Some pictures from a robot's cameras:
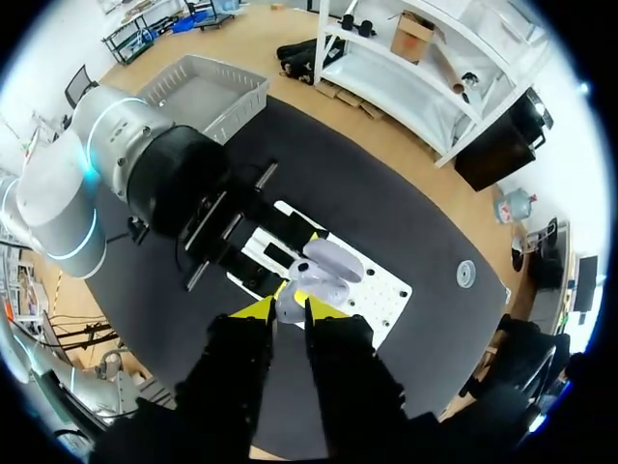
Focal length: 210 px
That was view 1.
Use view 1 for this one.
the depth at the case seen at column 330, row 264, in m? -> Somewhere near 0.141 metres.
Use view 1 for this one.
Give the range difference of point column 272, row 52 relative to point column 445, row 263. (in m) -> Something like 1.140 metres.
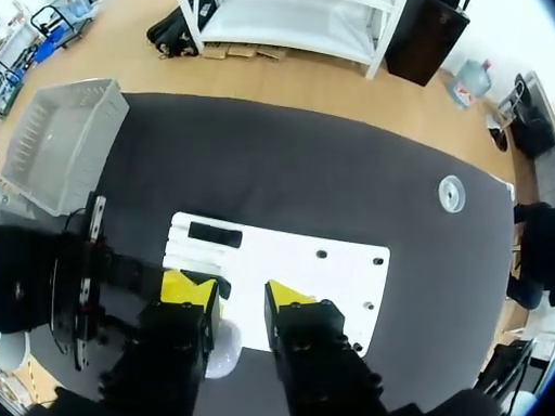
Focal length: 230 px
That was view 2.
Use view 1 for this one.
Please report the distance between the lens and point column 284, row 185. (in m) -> Close to 0.362 metres.
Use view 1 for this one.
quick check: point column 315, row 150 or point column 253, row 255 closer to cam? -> Going with point column 253, row 255.
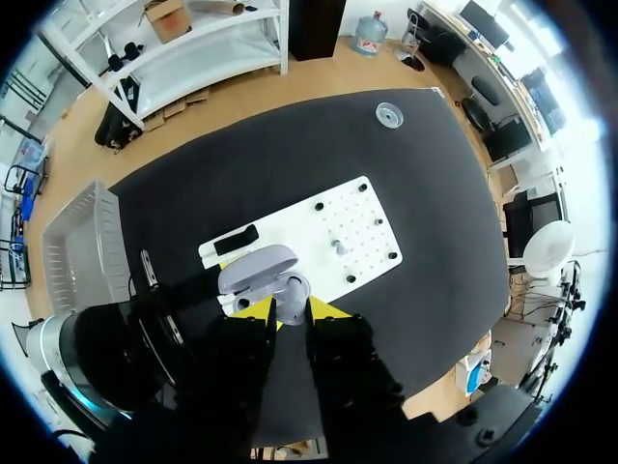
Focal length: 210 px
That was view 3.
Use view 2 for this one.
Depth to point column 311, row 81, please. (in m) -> It's 1.219 metres away.
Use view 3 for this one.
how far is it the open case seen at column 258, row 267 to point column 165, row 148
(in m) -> 1.429 metres or so.
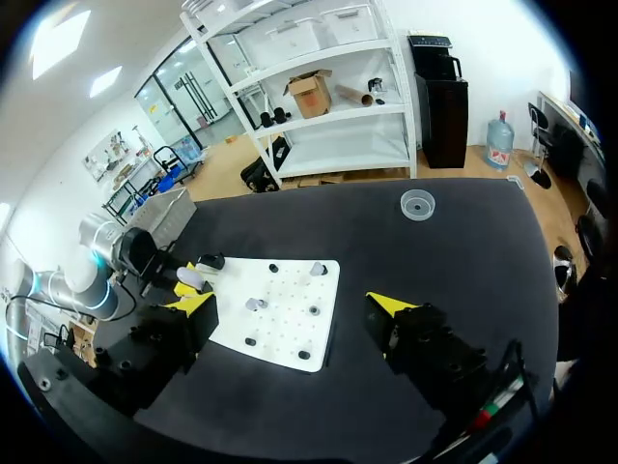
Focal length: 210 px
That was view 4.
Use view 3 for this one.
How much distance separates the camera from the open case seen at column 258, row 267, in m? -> 0.105 metres, roughly.
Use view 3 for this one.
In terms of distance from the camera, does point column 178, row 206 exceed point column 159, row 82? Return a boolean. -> false
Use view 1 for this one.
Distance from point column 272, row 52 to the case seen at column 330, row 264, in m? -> 2.222 metres or so.
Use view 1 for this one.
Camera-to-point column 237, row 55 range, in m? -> Roughly 1.471 metres.
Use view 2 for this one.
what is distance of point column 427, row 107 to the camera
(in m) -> The camera is 1.217 metres from point column 427, row 107.
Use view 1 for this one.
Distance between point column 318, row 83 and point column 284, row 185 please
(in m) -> Straight line: 1.423 metres.
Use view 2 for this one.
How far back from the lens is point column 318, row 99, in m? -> The depth is 1.195 metres.
